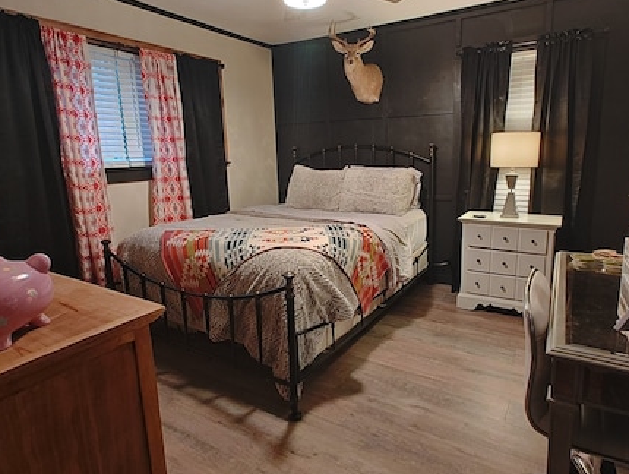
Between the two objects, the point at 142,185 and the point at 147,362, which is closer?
the point at 147,362

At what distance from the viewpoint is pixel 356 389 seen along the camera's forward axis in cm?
217

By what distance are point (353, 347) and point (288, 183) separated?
7.37 feet

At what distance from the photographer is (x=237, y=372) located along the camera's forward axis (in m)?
2.39

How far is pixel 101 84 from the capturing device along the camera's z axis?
3062 millimetres

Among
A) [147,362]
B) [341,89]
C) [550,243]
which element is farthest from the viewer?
[341,89]

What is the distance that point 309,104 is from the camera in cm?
422

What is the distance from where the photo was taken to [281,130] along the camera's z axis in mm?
4485

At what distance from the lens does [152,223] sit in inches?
133

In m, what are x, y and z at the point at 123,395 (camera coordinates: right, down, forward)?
(-0.47, 0.39, 1.01)

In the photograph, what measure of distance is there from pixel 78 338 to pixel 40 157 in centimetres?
233

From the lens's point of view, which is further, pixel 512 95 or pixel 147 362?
pixel 512 95

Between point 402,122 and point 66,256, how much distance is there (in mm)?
3032

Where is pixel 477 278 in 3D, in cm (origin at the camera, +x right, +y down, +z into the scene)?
(133, 33, 307)

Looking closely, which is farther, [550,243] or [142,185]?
[142,185]

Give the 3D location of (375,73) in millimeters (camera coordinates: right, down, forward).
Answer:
(599, -1586, 3630)

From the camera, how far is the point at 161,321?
2749 mm

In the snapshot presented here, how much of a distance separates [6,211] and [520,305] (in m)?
3.61

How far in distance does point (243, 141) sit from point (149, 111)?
1.11 meters

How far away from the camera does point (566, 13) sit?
283 cm

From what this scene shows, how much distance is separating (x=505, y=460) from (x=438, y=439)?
0.93 feet

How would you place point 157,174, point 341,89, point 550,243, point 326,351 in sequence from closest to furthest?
point 326,351, point 550,243, point 157,174, point 341,89

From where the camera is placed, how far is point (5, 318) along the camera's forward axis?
0.84 metres
